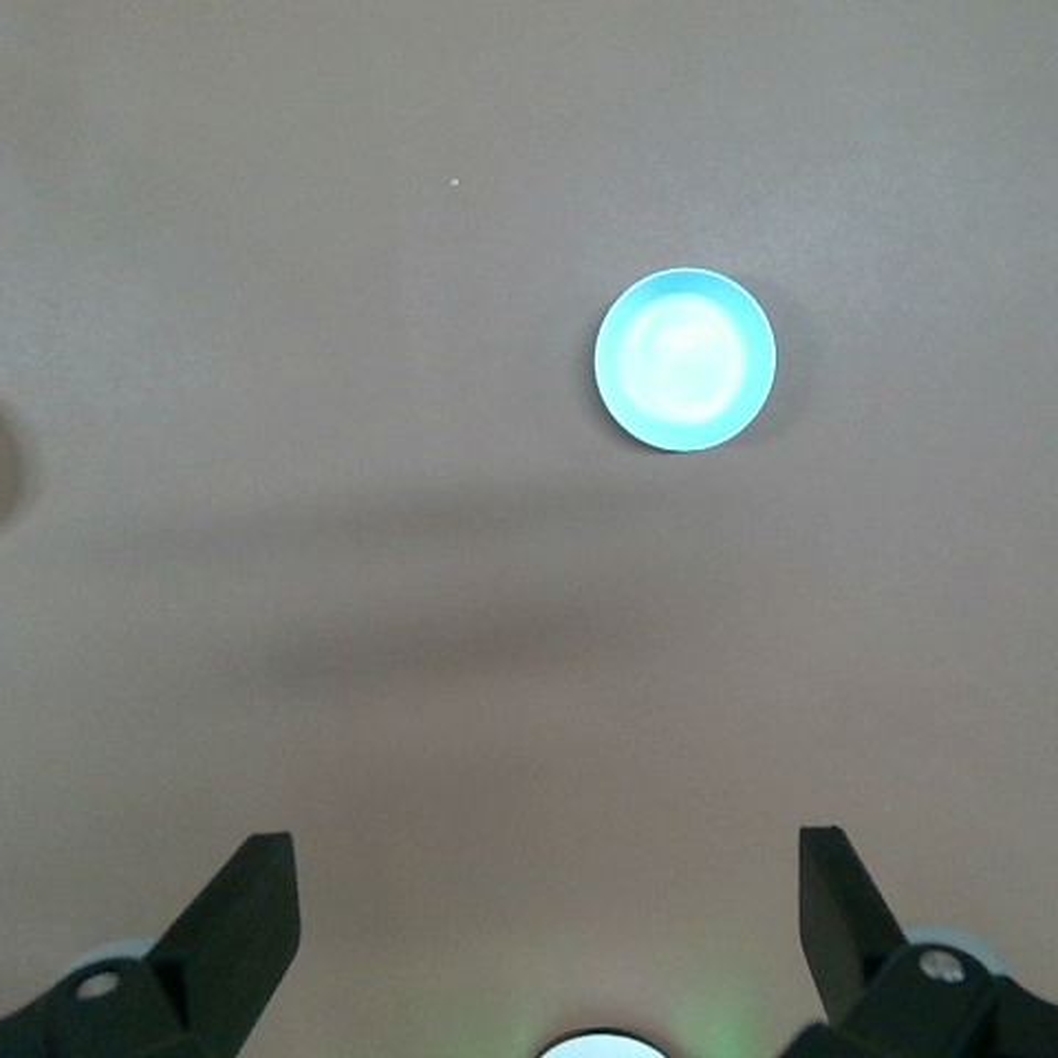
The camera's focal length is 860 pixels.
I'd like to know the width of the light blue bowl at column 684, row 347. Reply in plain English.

The light blue bowl at column 684, row 347: about 12.3cm.

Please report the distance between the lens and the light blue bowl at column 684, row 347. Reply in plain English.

Its depth is about 60.2cm.

